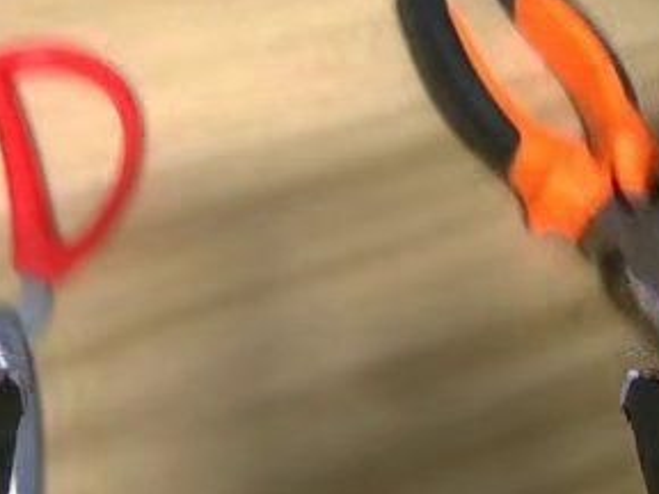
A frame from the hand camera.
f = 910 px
The point at [598, 344] sits twenty-four centimetres from the camera.
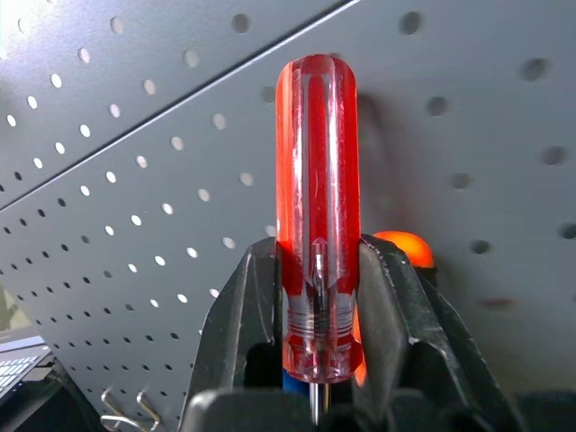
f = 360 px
The point at [451, 356] sits six centimetres from the camera.
